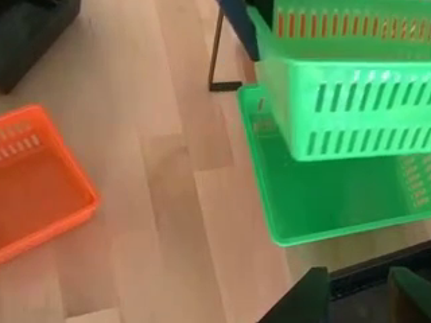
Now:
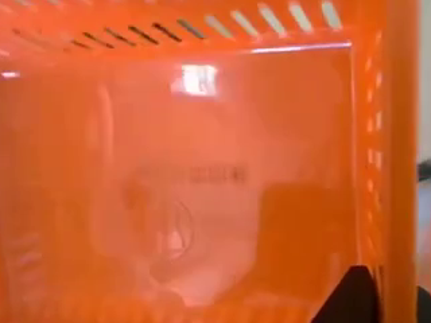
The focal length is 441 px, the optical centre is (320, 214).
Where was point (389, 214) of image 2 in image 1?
moved
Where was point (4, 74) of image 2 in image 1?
out of view
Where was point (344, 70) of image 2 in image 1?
out of view
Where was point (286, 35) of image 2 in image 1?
out of view
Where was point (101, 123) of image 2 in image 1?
out of view
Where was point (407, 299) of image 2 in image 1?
on the gripper
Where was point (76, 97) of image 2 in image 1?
out of view
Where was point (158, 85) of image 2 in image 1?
out of view
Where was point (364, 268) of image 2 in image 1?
on the gripper
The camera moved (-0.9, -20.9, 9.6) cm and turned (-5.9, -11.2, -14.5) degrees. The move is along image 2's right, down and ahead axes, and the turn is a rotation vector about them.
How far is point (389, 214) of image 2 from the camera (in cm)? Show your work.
Same point in image 1: it moved, so can't triangulate
Estimated depth ≈ 6.8 cm
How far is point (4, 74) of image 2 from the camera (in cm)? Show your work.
Same point in image 1: out of view, so can't triangulate
Estimated depth ≈ 20.9 cm
